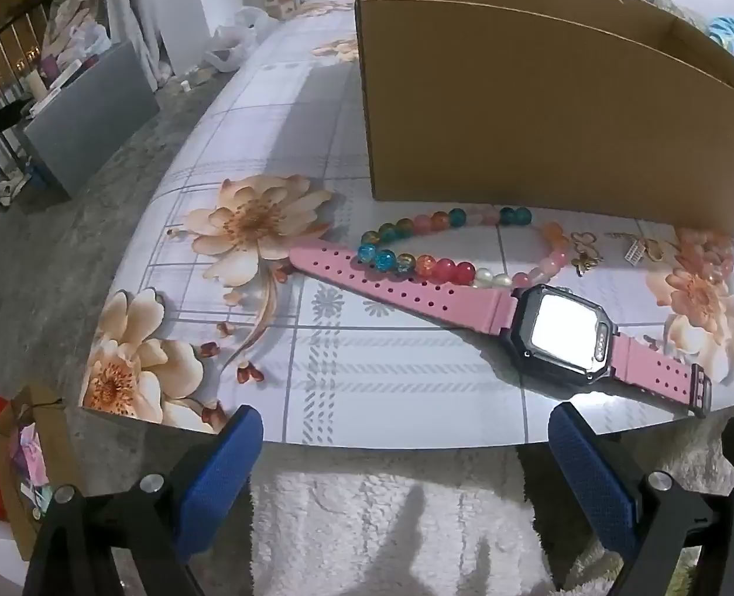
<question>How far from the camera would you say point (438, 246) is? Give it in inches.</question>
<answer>7.1 in</answer>
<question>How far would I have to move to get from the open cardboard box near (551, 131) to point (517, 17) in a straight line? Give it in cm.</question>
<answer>6.1 cm</answer>
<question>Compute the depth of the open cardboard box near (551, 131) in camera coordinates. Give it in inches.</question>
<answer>5.4 in</answer>
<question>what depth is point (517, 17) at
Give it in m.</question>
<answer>0.093 m</answer>
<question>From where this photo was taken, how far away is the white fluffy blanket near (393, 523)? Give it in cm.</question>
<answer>13.5 cm</answer>
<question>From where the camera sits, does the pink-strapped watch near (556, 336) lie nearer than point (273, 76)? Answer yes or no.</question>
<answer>yes</answer>
